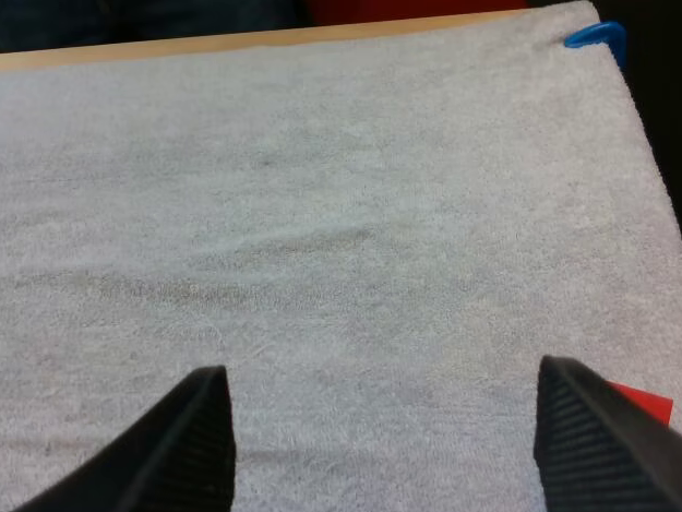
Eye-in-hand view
- camera depth of the point at (x=290, y=395) (mm): 380
- which nearer the point at (x=303, y=109) or the point at (x=598, y=479): point at (x=598, y=479)
- further back: the point at (x=150, y=288) or the point at (x=509, y=85): point at (x=509, y=85)
